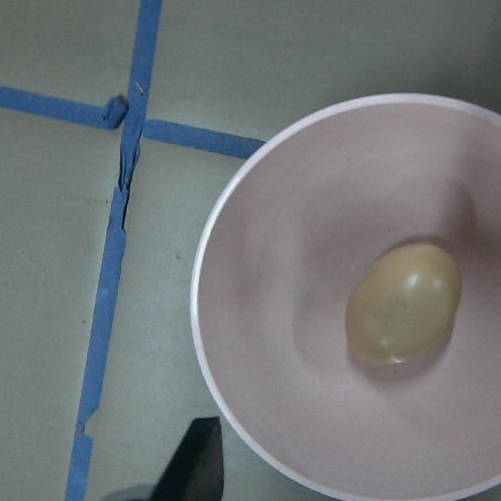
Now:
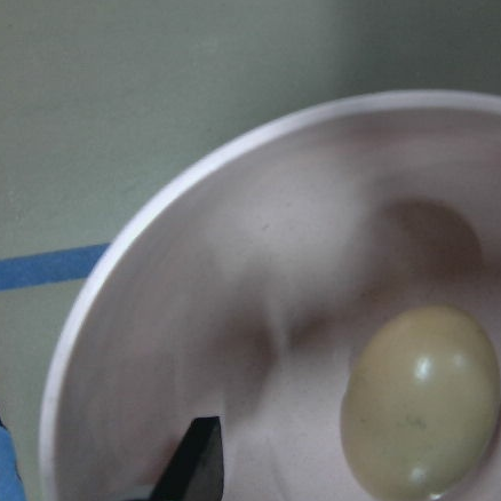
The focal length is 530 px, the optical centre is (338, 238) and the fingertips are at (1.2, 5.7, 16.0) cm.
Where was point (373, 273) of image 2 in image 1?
[401, 217]
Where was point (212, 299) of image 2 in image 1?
[300, 192]
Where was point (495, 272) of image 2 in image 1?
[480, 243]
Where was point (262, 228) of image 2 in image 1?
[347, 159]
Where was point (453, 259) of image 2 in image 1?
[455, 225]
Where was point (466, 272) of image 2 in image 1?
[460, 237]
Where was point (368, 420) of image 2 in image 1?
[368, 301]
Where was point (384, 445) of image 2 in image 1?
[372, 318]
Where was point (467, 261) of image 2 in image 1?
[463, 230]
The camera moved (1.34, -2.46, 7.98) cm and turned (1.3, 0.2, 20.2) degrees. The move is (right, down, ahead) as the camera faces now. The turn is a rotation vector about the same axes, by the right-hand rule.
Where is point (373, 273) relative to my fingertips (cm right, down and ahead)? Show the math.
Match in image 1: (401, 217)
Lens distortion: small
Without the rotation = (401, 217) rotated by (-1.3, -0.2, -20.2) degrees = (390, 209)
Shift in y = 209 - 273 = -64 px
Pixels from centre = 209 - 238 = -29 px
Depth = (focal length · move down - pixels from centre · move ahead) / shift = (530 · (-2.46) - (-29) · 7.98) / (-64) = (-1303.8 - (-231.42)) / (-64) = -1072.38 / (-64) = 16.8 cm
Right of the camera = (x - centre x) · depth / focal length = (373 - 338) · 16.8 / 530 = 1.1 cm
Down from the camera = (y - centre y) · depth / focal length = (273 - 238) · 16.8 / 530 = 1.1 cm
From the fingertips = (right, down, depth) - fingertips = (1.1, 1.1, 16.8) - (1.2, 5.7, 16.0) = (-0.1, -4.6, 0.8) cm
Would closing now pinch that exact spot? no
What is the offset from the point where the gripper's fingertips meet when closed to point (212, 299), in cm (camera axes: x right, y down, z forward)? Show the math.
Match in image 1: (300, 192)
Lens distortion: small
Without the rotation = (300, 192) rotated by (-1.3, -0.2, -20.2) degrees = (287, 220)
Shift in y = 220 - 299 = -79 px
Pixels from centre = 220 - 238 = -18 px
Depth = (focal length · move down - pixels from centre · move ahead) / shift = (530 · (-2.46) - (-18) · 7.98) / (-79) = (-1303.8 - (-143.64)) / (-79) = -1160.16 / (-79) = 14.7 cm
Right of the camera = (x - centre x) · depth / focal length = (212 - 338) · 14.7 / 530 = -3.5 cm
Down from the camera = (y - centre y) · depth / focal length = (299 - 238) · 14.7 / 530 = 1.7 cm
From the fingertips = (right, down, depth) - fingertips = (-3.5, 1.7, 14.7) - (1.2, 5.7, 16.0) = (-4.7, -4.0, -1.3) cm
Would closing now pinch that exact spot? no
